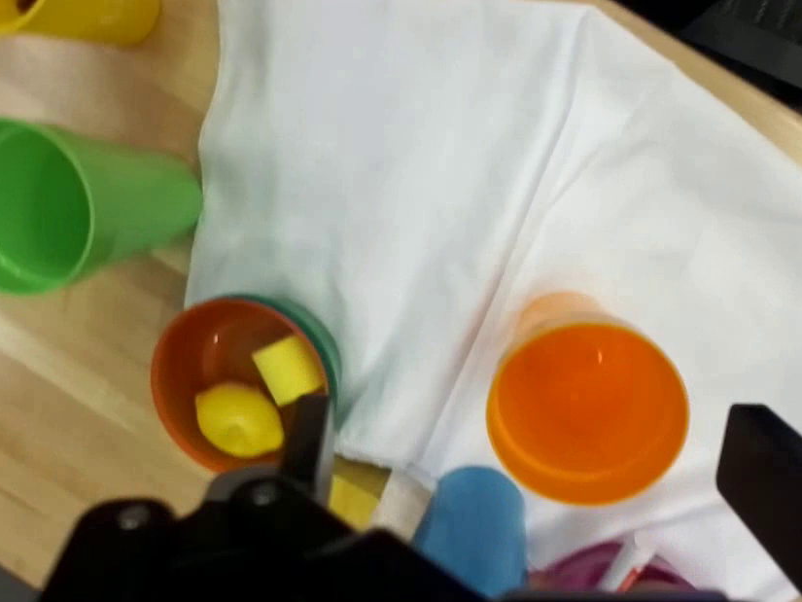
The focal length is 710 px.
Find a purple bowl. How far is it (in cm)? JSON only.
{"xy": [590, 568], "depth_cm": 46.3}
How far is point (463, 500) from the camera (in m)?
0.43
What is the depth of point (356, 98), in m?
0.44
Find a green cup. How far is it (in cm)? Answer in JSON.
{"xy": [141, 199], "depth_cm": 39.2}
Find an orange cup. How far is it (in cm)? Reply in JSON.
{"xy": [586, 414], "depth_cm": 35.4}
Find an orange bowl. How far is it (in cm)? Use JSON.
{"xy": [182, 369], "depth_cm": 47.5}
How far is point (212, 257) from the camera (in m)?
0.49
